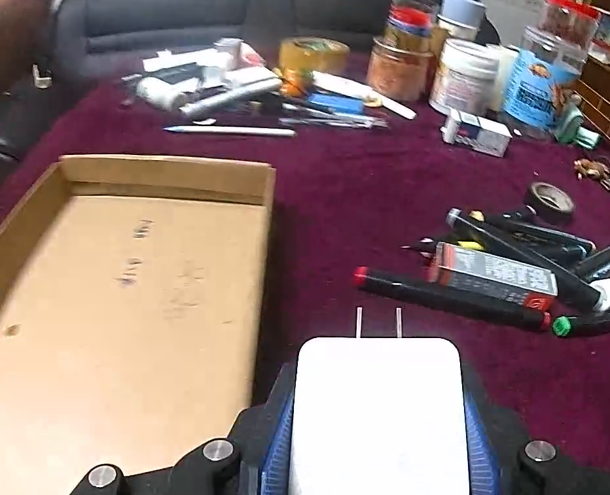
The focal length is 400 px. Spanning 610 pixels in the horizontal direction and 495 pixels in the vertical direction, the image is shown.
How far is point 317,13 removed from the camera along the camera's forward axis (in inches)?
52.05

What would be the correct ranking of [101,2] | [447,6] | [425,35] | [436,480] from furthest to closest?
[101,2] > [447,6] > [425,35] > [436,480]

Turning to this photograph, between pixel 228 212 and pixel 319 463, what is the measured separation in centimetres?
26.0

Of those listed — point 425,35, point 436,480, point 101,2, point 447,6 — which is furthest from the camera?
point 101,2

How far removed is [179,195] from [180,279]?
0.308 ft

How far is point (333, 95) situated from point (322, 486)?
52.4cm

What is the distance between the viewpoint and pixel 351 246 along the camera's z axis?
1.014 ft

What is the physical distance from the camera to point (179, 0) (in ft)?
4.045

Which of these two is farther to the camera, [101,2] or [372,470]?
[101,2]

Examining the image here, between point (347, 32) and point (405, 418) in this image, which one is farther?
point (347, 32)

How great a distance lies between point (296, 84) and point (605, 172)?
0.470 metres

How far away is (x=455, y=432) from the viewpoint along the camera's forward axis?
0.279ft

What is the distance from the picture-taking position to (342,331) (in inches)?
9.77

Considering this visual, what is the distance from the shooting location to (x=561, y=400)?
0.210 m

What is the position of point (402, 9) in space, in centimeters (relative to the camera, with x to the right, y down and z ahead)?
(11.7, -32.7, 46.7)

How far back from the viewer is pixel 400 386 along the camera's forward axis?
0.316ft

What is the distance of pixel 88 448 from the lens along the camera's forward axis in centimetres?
17.3

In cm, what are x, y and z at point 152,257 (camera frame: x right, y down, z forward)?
(-11.2, 0.6, 27.9)

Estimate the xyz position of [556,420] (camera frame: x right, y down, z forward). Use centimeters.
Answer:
(15.4, 11.0, 19.9)

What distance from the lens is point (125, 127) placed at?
1.410 ft

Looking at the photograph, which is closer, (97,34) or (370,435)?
(370,435)

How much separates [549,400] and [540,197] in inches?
9.13

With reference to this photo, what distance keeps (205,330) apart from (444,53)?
0.483m
